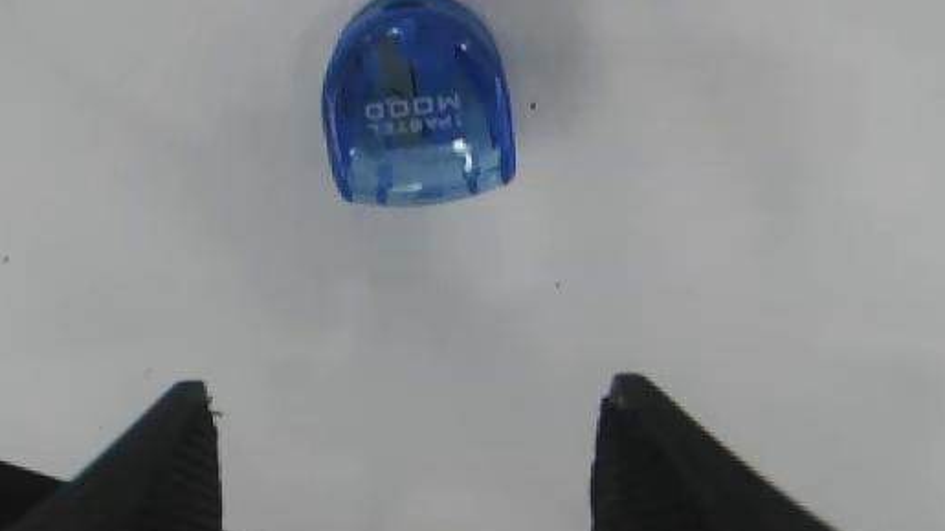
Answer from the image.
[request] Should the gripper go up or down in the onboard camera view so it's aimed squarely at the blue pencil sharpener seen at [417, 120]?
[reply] In the wrist camera frame, the gripper points at the blue pencil sharpener seen at [417, 120] by going up.
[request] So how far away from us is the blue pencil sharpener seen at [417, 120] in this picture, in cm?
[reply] The scene depth at the blue pencil sharpener seen at [417, 120] is 17 cm.
